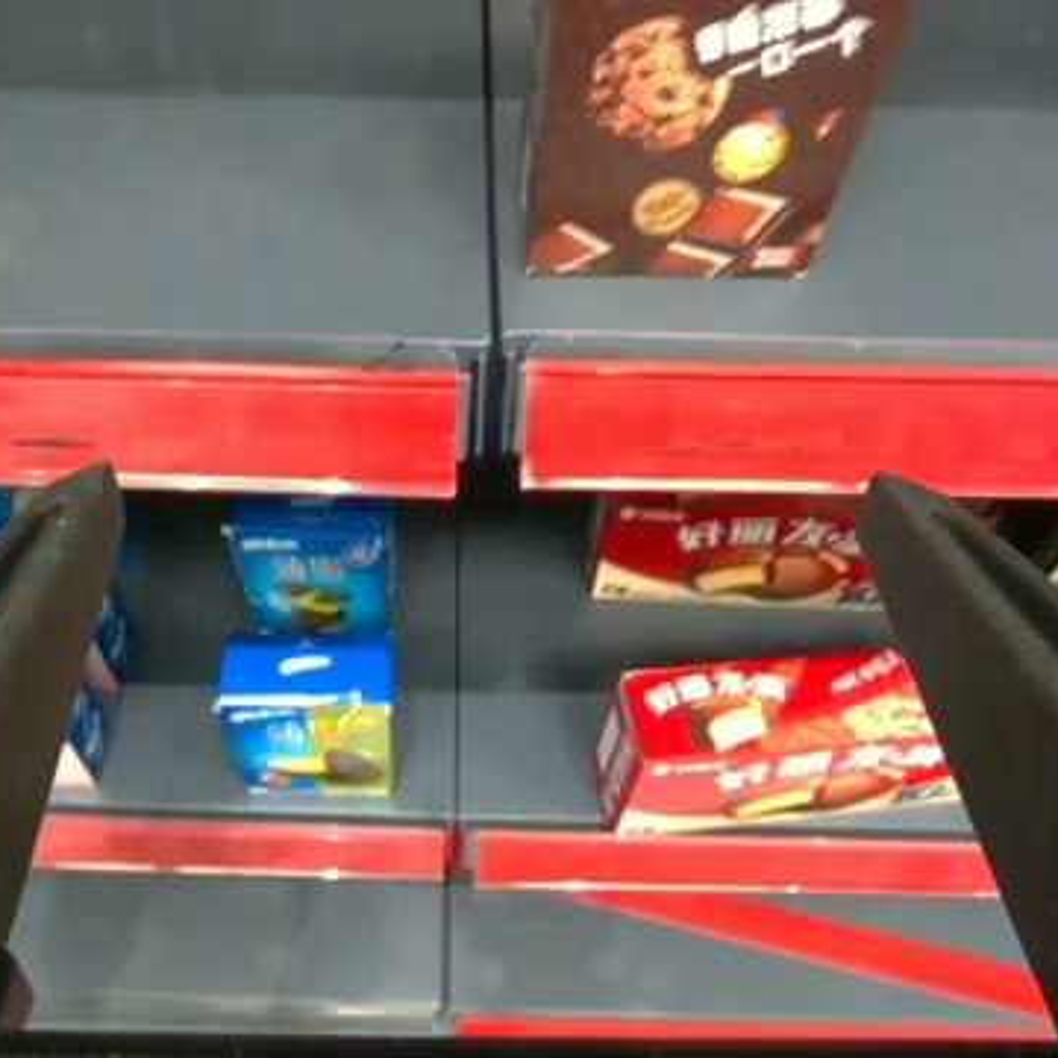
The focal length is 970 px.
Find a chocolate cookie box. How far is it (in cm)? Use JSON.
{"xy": [703, 98], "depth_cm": 26.1}
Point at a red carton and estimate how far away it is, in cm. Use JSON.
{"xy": [742, 745], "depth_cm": 52.5}
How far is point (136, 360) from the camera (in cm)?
29.9
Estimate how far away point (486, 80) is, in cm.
39.2
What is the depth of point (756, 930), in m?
0.872
